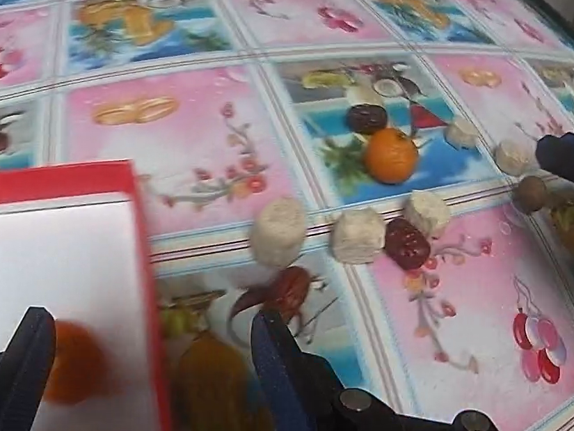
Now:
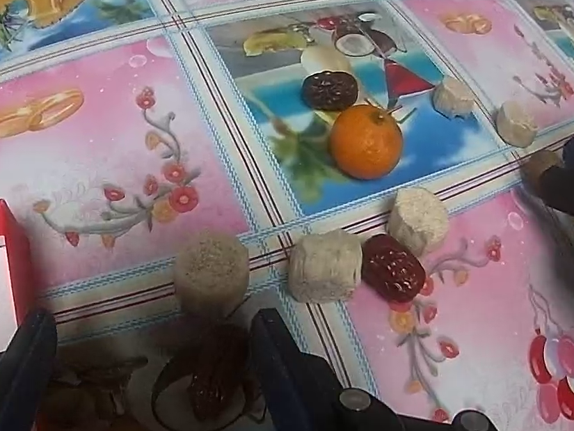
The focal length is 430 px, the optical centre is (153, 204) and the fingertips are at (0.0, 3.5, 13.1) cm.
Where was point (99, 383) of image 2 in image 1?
[188, 306]
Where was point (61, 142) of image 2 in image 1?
[159, 134]
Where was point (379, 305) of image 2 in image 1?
[396, 271]
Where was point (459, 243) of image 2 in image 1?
[458, 237]
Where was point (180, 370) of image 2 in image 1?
[250, 301]
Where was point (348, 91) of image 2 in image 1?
[381, 120]
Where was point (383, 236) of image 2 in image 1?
[401, 219]
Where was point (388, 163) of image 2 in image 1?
[406, 171]
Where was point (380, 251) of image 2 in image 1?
[398, 229]
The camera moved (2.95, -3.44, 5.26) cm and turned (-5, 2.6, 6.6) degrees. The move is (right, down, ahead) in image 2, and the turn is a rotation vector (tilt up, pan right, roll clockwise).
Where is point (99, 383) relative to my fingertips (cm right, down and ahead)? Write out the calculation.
Match in image 1: (188, 306)
Lens distortion: significant, but it mostly cancels in the depth
Without the rotation = (188, 306) rotated by (5, -2.6, -6.6) degrees = (177, 263)
Parallax in y = 263 - 383 = -120 px
Pixels from centre = 263 - 204 = 59 px
Depth = (focal length * move down - pixels from centre * move ahead) / parallax = (430 * (-3.44) - 59 * 5.26) / (-120) = (-1479.2 - 310.34) / (-120) = -1789.54 / (-120) = 14.9 cm
Right of the camera: about -2.0 cm
Down from the camera: about 6.6 cm
Offset = (right, down, depth) - fingertips = (-2.0, 6.6, 14.9) - (0.0, 3.5, 13.1) = (-2.0, 3.1, 1.8) cm
Is that point where the fingertips would close? no
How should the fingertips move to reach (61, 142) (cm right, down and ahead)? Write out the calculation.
Match in image 1: (159, 134)
Lens distortion: small
Without the rotation = (159, 134) rotated by (5, -2.6, -6.6) degrees = (129, 96)
Parallax in x = 129 - 61 = 68 px
Pixels from centre = 129 - 153 = -24 px
Depth = (focal length * move right - pixels from centre * move ahead) / parallax = (430 * 2.95 - (-24) * 5.26) / 68 = (1268.5 - (-126.24)) / 68 = 1394.74 / 68 = 20.5 cm
Right of the camera: about -4.5 cm
Down from the camera: about -3.1 cm
Offset = (right, down, depth) - fingertips = (-4.5, -3.1, 20.5) - (0.0, 3.5, 13.1) = (-4.5, -6.6, 7.4) cm
Is that point where the fingertips would close? no
